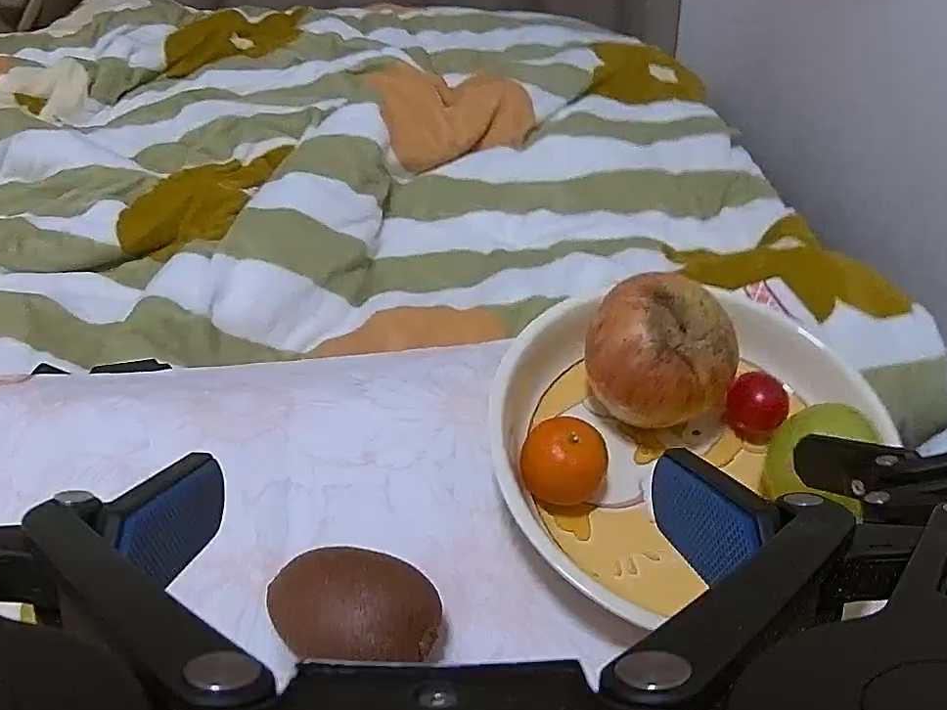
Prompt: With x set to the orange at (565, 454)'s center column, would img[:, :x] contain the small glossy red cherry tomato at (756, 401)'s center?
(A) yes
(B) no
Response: (B)

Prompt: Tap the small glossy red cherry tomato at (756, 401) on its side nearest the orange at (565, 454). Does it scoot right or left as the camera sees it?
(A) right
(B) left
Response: (A)

